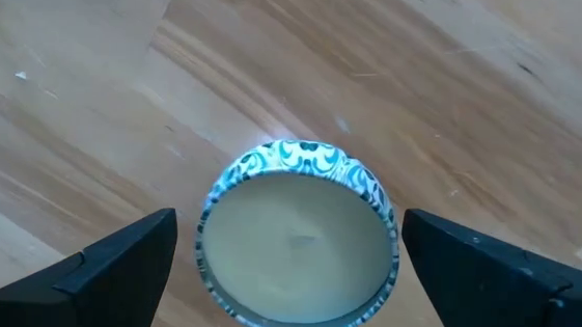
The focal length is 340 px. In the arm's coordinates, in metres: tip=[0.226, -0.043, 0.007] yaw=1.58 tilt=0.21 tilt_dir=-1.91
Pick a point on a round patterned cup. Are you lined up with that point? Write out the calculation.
Round patterned cup: at (303, 158)
Going straight down, the gripper lands at: (298, 221)
Gap right in the image ≈ 0.001 m
Gap up in the image ≈ 0.023 m
Image right, in the arm's axes = (cos(yaw), sin(yaw)) = (cos(1.58), sin(1.58)) = (-0.009, 1.000)
Image up, in the arm's axes = (-sin(yaw), cos(yaw)) = (-1.000, -0.009)
Move = gap right · image right + gap up · image up = 0.001 · (-0.009, 1.000) + 0.023 · (-1.000, -0.009) = (-0.023, 0.001) m
Target = tip + move = (0.226, -0.043) + (-0.023, 0.001) = (0.203, -0.042) m
Length of the move = √((-0.023)² + 0.001²) = 0.023 m
Lined up (within 0.02 m)? 0.023 ≥ 0.02, so no
